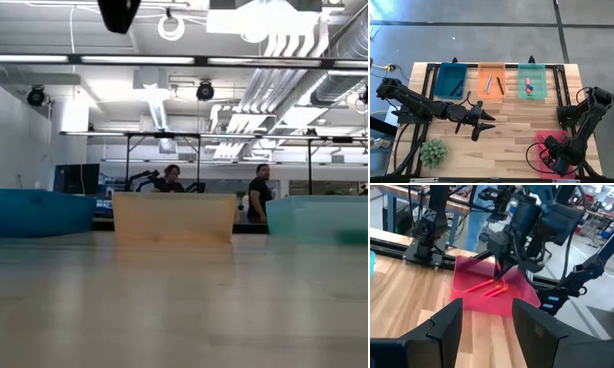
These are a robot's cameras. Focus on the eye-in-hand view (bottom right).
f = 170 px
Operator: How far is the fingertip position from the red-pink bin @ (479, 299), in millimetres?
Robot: roughly 333 mm
